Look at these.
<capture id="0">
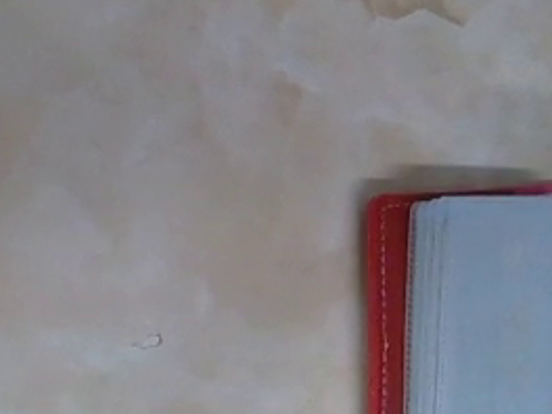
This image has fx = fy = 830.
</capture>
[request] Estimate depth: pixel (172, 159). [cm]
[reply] 19.9
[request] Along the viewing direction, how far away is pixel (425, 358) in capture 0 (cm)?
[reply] 23.4
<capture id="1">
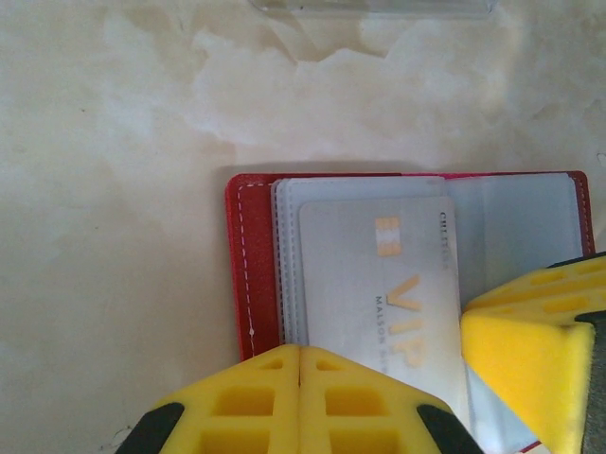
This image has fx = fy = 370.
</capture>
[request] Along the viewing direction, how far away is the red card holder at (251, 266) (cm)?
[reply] 9.6
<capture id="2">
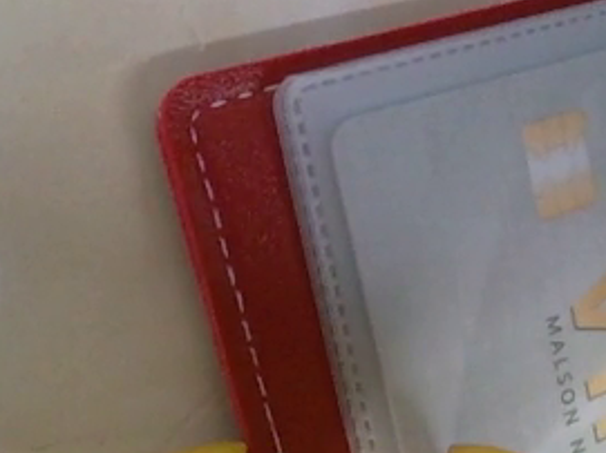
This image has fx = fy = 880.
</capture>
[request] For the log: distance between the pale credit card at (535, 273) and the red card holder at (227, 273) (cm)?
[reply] 3.5
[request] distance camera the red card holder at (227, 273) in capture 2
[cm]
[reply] 9.0
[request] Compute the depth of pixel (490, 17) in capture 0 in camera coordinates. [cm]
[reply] 26.3
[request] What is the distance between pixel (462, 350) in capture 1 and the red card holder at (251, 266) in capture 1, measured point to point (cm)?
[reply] 7.2
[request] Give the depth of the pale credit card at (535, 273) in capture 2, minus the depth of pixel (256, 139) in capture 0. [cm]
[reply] -11.5
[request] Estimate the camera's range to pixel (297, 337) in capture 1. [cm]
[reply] 9.5
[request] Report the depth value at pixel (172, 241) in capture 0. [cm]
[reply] 20.0
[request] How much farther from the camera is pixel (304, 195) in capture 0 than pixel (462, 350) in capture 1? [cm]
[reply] 10.7
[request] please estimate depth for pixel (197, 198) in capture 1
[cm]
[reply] 9.6
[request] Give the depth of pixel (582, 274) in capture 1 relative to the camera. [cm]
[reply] 11.1
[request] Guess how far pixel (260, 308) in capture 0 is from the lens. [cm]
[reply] 21.6
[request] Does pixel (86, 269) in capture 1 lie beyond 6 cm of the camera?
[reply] Yes.
